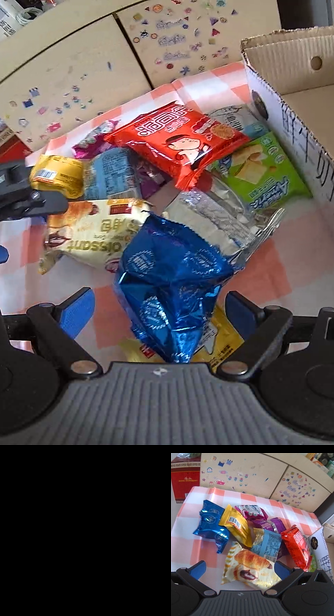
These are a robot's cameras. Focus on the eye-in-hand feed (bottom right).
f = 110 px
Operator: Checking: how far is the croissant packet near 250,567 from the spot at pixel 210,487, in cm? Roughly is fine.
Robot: 30 centimeters.
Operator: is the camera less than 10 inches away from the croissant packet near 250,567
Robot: Yes.
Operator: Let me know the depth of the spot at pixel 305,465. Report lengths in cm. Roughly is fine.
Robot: 26 centimeters.
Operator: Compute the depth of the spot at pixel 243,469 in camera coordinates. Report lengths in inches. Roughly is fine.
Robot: 11 inches.
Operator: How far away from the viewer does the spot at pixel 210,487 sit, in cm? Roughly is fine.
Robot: 32 centimeters.
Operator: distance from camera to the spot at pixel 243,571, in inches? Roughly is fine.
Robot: 6 inches.
